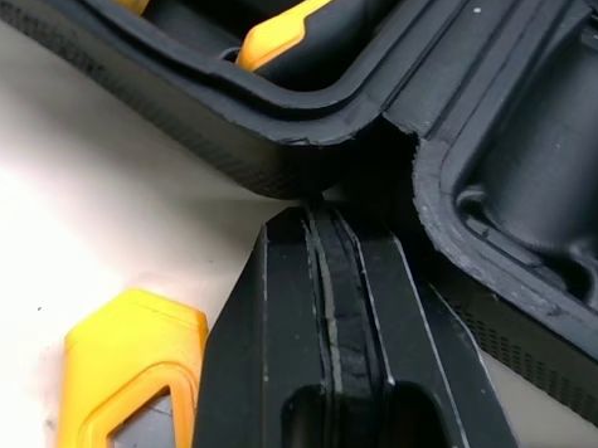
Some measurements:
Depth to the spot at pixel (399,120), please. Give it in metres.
0.07 m or so.
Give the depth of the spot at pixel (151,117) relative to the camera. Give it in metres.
Maybe 0.09 m.
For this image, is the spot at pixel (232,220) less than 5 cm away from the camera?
no
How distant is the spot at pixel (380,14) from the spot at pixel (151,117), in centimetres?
Estimated: 5 cm.
